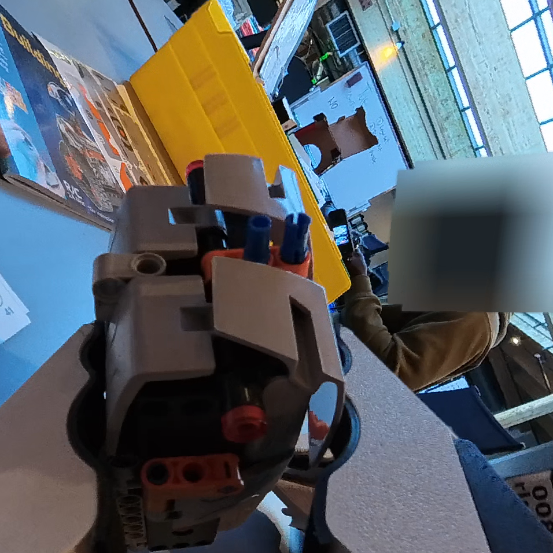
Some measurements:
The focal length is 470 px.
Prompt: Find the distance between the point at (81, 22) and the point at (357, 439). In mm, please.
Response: Looks like 443 mm.

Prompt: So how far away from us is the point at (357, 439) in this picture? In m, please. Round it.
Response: Depth: 0.09 m.

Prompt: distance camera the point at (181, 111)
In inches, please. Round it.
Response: I'd estimate 18 in.

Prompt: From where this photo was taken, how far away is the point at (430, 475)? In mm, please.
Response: About 80 mm.

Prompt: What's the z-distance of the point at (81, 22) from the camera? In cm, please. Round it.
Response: About 42 cm from the camera.

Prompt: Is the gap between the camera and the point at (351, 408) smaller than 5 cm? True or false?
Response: false

